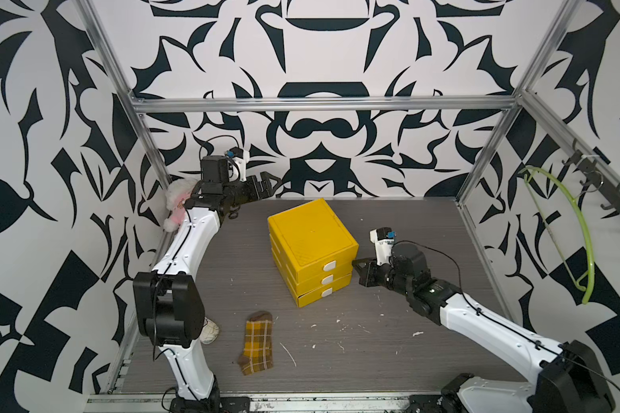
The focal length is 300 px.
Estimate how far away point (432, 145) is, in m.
1.090
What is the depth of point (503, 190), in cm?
103.2
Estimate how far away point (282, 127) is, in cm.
103.3
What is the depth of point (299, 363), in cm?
83.5
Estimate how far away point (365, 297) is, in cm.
96.2
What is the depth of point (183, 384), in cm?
60.1
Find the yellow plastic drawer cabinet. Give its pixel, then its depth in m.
(314, 254), 0.801 m
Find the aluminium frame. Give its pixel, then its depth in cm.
(520, 102), 90.5 cm
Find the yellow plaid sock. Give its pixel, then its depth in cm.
(258, 356), 83.2 cm
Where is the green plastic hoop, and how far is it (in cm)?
(536, 170), 84.1 cm
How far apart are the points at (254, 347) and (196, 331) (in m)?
0.360
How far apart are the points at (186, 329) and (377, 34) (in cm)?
85.2
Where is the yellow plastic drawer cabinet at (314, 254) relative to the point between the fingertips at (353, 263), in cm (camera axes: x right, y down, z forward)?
-10.8, -2.6, -2.8
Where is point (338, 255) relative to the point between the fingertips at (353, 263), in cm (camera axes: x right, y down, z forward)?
-4.5, -2.3, -3.0
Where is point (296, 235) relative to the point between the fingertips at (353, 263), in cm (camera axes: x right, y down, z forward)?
-15.6, -7.4, 0.8
